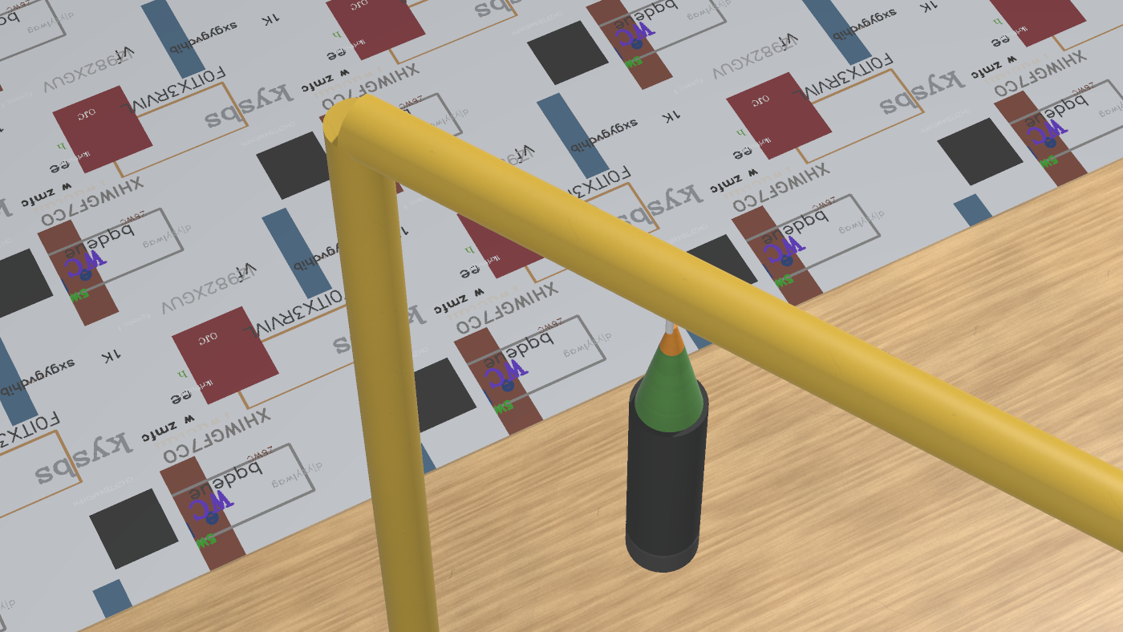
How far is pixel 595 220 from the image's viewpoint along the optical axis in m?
0.504

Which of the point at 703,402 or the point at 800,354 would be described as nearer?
the point at 800,354

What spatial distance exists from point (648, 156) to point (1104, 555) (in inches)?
45.37

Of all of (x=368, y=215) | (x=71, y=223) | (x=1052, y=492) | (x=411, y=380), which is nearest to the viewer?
(x=1052, y=492)

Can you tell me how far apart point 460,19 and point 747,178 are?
0.895ft

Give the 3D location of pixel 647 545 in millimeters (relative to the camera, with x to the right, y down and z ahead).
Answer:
(18, 48, 575)

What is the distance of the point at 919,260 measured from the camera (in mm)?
1062

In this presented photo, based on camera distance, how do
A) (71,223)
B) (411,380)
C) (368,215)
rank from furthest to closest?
1. (71,223)
2. (411,380)
3. (368,215)

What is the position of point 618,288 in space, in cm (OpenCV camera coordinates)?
(1.0, -0.5, 50.3)

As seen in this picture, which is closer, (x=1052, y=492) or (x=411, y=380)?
(x=1052, y=492)

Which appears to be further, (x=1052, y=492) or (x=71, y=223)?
(x=71, y=223)

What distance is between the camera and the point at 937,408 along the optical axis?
0.482m

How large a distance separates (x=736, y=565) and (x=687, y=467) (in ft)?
1.469

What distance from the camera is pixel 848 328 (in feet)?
3.430

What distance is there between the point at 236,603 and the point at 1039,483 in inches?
21.64

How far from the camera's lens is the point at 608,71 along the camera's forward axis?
2.163 meters

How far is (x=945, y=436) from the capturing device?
48.2cm

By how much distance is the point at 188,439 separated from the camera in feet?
6.501

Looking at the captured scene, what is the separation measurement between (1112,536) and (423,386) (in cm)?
154.4

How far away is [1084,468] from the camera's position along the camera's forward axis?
0.475m

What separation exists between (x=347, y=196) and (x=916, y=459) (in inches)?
20.27

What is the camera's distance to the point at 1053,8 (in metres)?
2.195

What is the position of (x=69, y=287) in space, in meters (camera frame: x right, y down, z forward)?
(-0.368, -0.021, 2.055)
